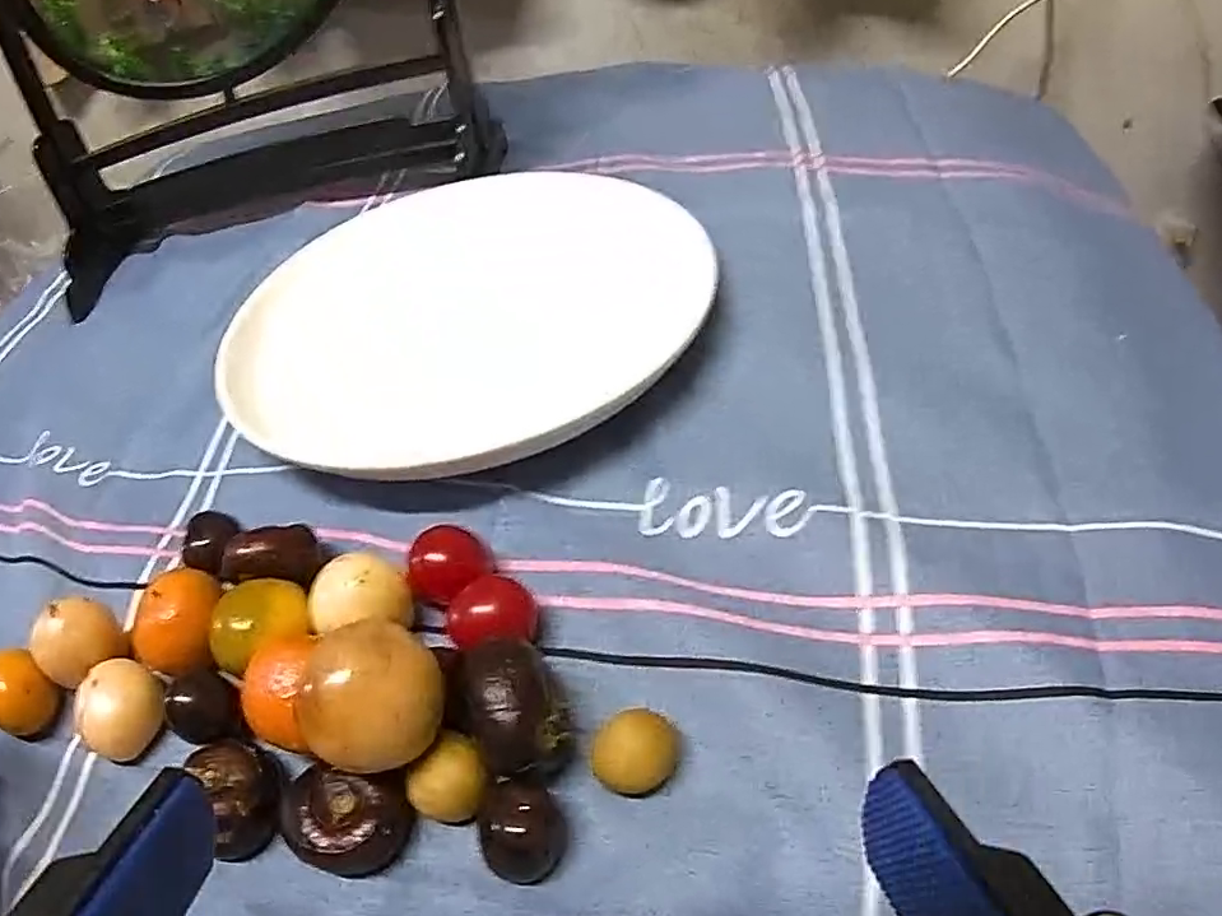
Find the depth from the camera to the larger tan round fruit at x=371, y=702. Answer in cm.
21.3
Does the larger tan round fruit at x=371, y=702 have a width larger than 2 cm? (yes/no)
Yes.
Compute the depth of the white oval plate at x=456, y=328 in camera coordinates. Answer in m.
0.399
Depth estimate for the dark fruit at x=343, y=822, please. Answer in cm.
22.8
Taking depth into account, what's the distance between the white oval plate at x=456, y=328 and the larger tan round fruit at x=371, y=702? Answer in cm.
24.5
